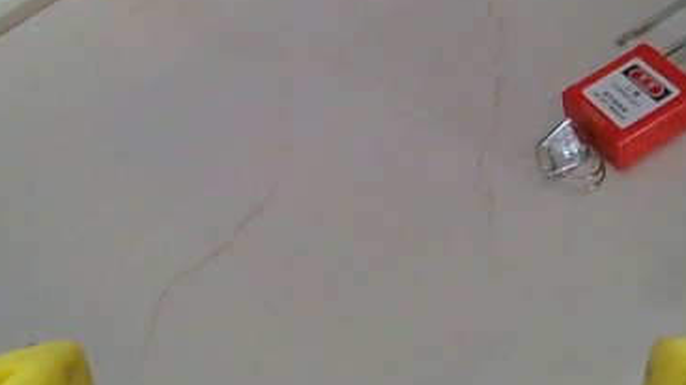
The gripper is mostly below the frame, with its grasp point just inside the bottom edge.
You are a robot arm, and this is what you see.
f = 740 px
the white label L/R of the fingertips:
Right
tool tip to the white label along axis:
21.2 cm
